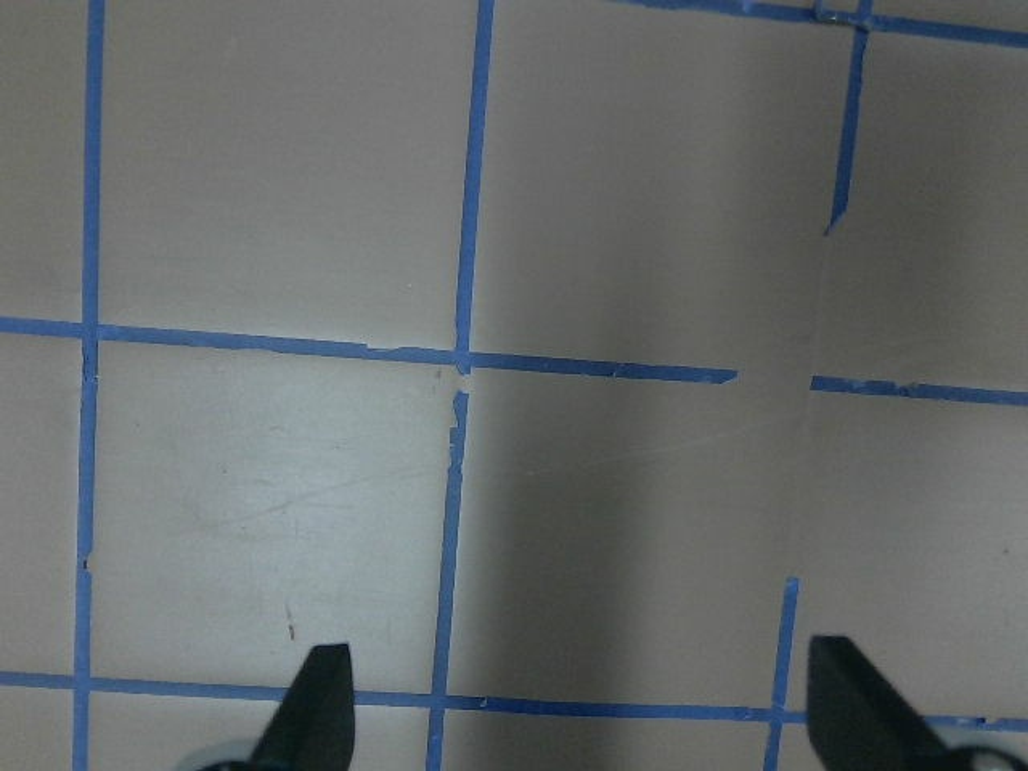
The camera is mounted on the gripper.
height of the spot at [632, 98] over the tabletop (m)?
0.000
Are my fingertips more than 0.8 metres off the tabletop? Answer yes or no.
No.
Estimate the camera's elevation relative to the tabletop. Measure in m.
0.495
